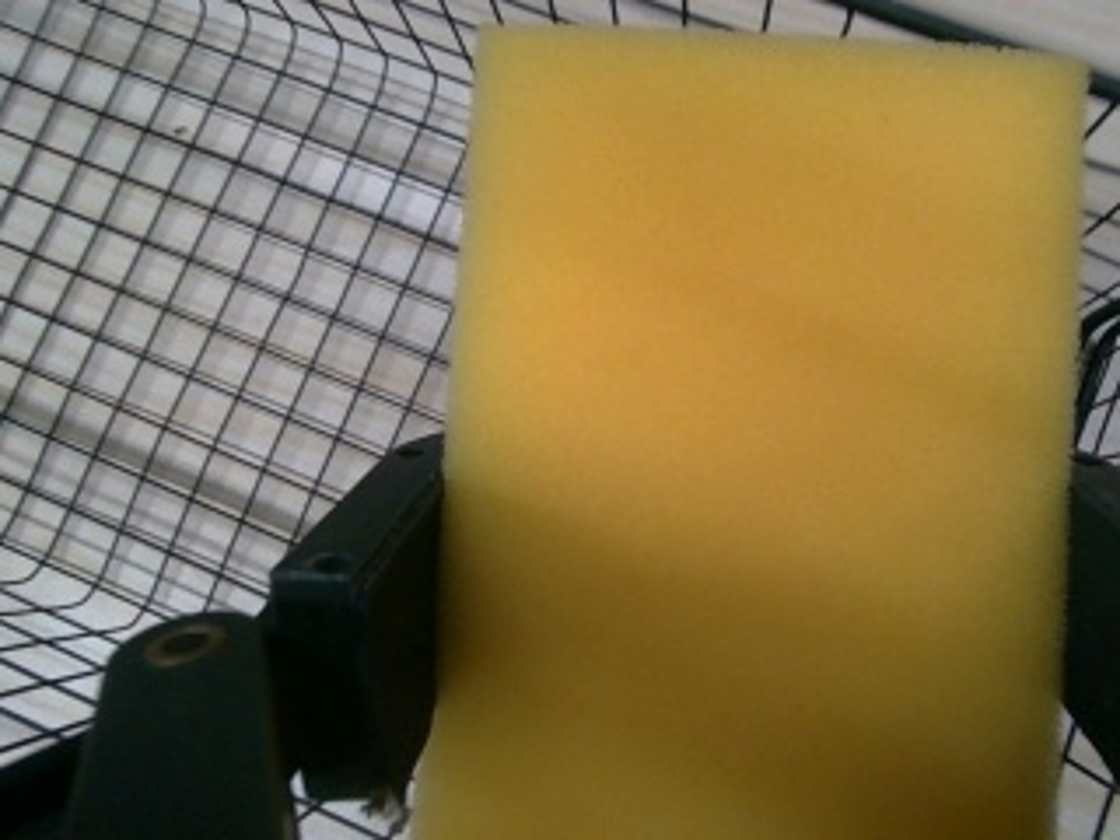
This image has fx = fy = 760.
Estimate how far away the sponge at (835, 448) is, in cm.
8.0
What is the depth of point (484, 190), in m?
0.08
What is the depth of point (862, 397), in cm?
7.9
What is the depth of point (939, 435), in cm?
7.9
